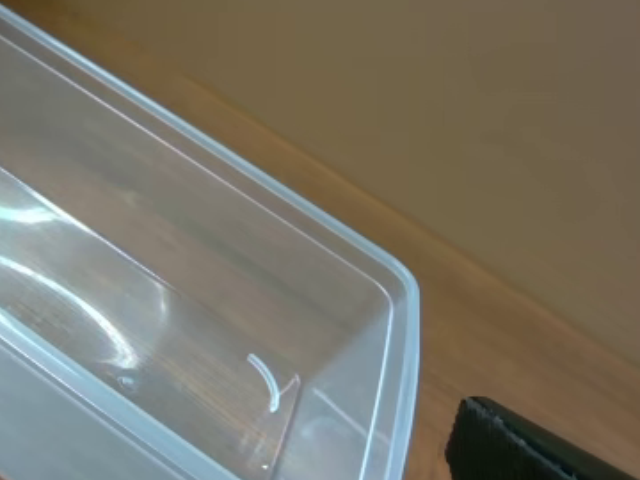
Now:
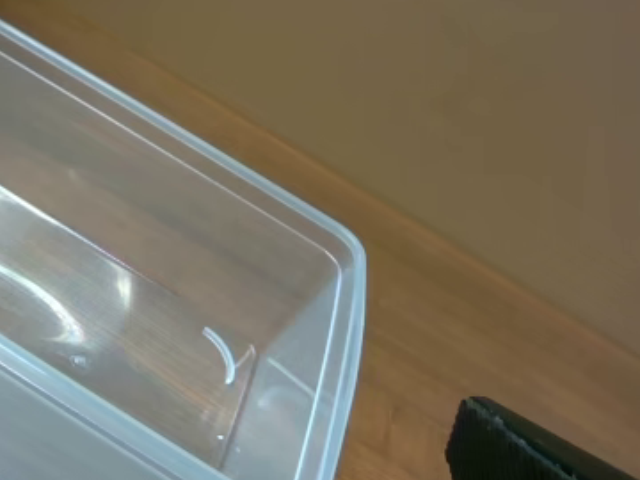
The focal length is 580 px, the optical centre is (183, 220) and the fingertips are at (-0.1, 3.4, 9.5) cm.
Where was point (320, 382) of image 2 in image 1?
[374, 418]
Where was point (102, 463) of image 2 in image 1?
out of view
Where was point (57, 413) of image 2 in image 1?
[119, 437]
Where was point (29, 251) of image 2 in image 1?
[79, 269]
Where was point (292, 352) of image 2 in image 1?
[339, 384]
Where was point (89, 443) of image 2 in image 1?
[148, 469]
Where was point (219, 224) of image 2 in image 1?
[268, 251]
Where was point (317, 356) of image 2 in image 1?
[368, 390]
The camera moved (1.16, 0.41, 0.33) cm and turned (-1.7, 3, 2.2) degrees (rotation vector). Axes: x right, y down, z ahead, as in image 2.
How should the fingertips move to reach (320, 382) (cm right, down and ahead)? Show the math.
In image 1: (374, 418)
Lens distortion: small
Corrected for the turn = (374, 418) rotated by (1.7, -3, -2.2) degrees = (346, 389)
Shift in x = 346 − 320 = 26 px
Pixels from centre = 346 − 183 = 163 px
Depth = (focal length × move right − pixels from centre × move ahead) / shift = (580 × 1.16 − 163 × 0.33) / 26 = (672.8 − 53.79) / 26 = 619.01 / 26 = 23.8 cm
Right of the camera = (x − centre x) × depth / focal length = (320 − 183) × 23.8 / 580 = 5.6 cm
Down from the camera = (y − centre y) × depth / focal length = (382 − 220) × 23.8 / 580 = 6.6 cm
From the fingertips = (right, down, depth) − fingertips = (5.6, 6.6, 23.8) − (-0.1, 3.4, 9.5) = (5.7, 3.2, 14.3) cm
Is that point where the fingertips would close? no
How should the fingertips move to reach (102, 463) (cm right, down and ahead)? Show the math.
In image 1: out of view, so can't triangulate
Depth by eye ≈ 18.4 cm
Right of the camera = (x − centre x) × depth / focal length = (102 − 183) × 18.4 / 580 = -2.6 cm
Down from the camera = (y − centre y) × depth / focal length = (463 − 220) × 18.4 / 580 = 7.7 cm
From the fingertips = (right, down, depth) − fingertips = (-2.6, 7.7, 18.4) − (-0.1, 3.4, 9.5) = (-2.5, 4.3, 8.9) cm
Is that point where the fingertips would close? no
